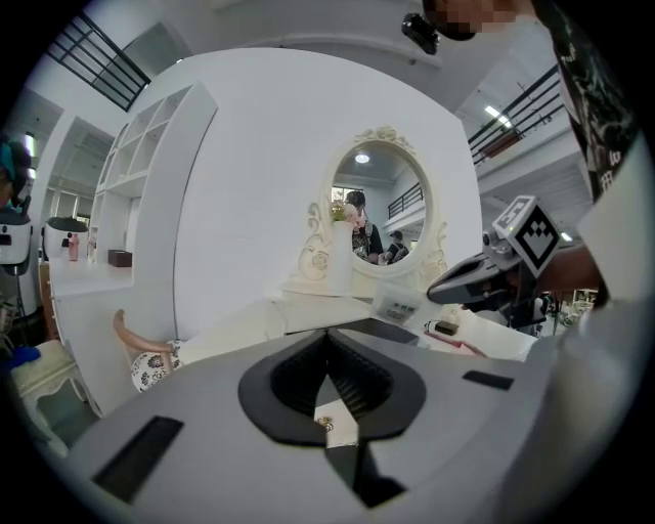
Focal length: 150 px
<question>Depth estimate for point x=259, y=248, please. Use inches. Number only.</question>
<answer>24.1</answer>
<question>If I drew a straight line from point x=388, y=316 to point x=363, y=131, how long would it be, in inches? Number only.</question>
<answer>30.8</answer>
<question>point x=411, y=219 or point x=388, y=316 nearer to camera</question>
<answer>point x=388, y=316</answer>
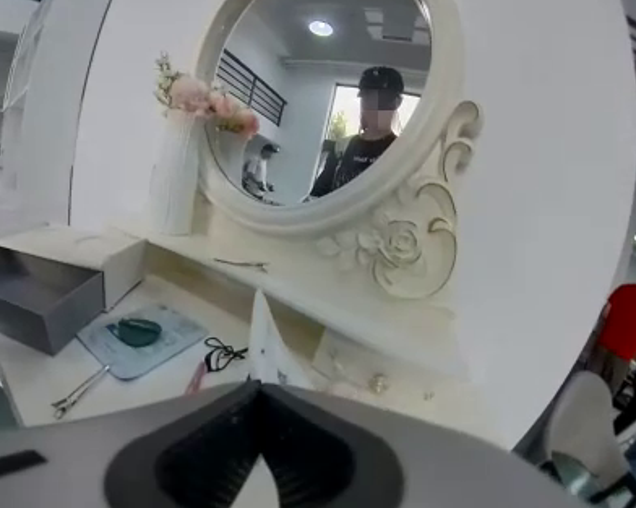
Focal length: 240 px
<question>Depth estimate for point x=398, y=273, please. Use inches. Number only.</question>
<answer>14.6</answer>
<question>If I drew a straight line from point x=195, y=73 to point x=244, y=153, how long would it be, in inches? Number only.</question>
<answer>8.7</answer>
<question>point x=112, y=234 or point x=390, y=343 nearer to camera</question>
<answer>point x=390, y=343</answer>
